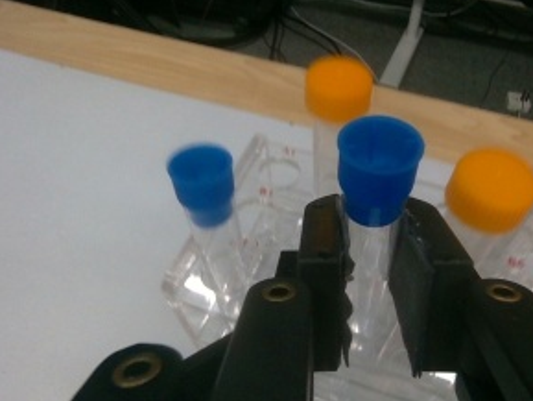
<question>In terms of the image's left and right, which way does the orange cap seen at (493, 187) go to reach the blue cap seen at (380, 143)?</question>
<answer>left</answer>
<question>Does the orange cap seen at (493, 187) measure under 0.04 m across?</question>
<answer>yep</answer>
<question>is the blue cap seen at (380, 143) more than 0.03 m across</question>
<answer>nope</answer>
